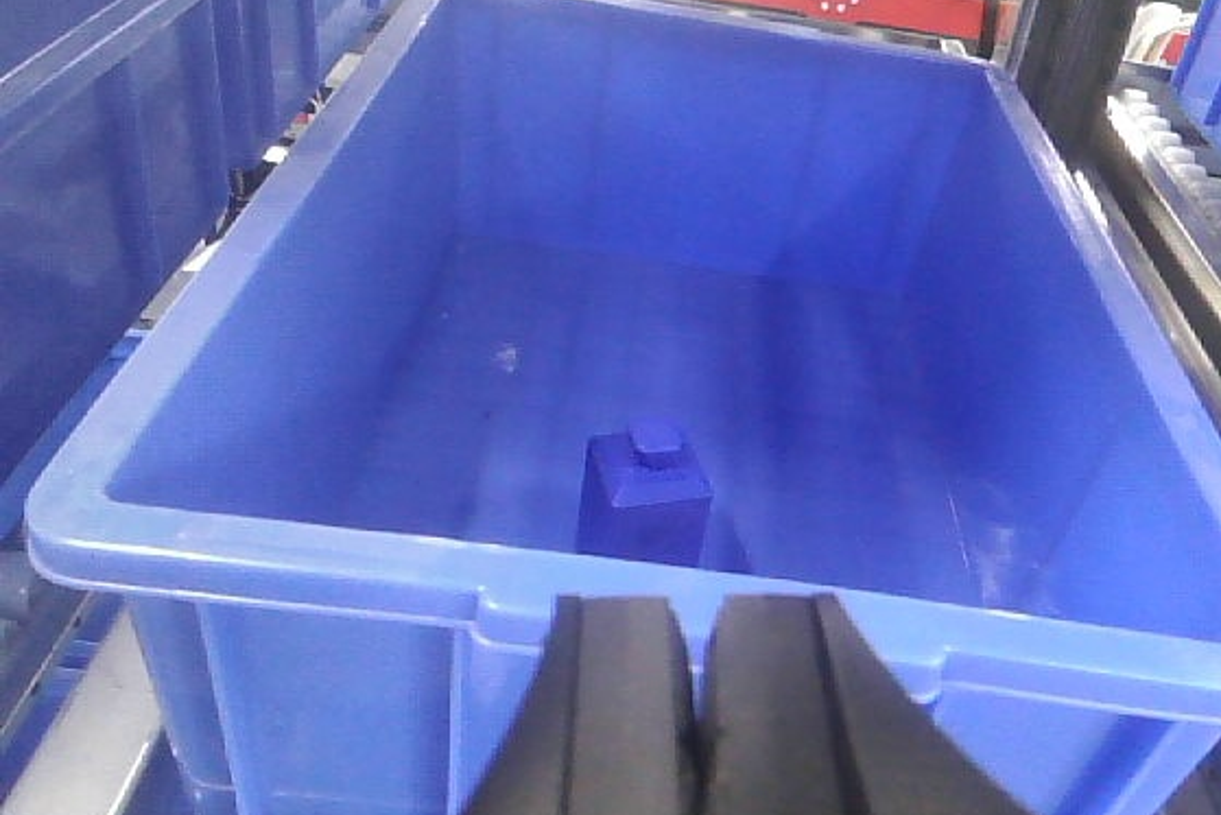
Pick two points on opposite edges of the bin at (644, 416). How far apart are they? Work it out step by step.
True size ≈ 36.4 cm
Edges: (80, 422), (1203, 412)
Size in pixels = √((1203 - 80)² + (422 - 412)²) = 1123 px
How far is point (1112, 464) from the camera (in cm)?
41.7
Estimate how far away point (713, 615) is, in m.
0.275
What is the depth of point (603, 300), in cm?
68.9
